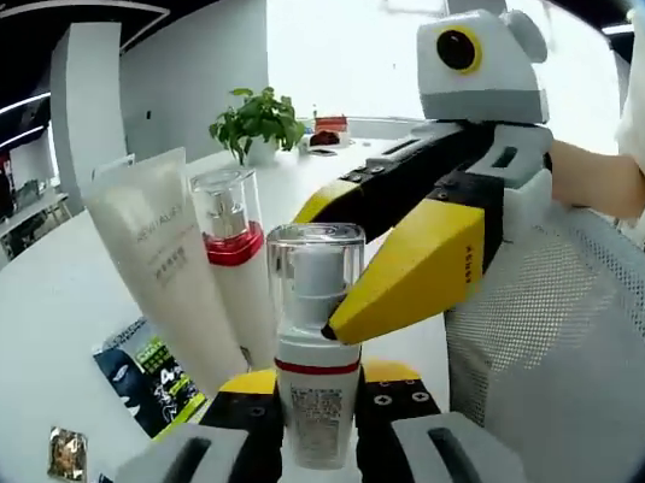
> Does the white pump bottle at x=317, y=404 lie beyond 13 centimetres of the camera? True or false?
false
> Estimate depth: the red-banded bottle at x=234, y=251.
about 13.8 centimetres
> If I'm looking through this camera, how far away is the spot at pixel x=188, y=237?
about 10.9 centimetres
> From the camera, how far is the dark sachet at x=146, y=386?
about 16.4 centimetres
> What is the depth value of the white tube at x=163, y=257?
about 9.2 centimetres
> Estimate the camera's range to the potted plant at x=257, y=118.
about 85.0 centimetres
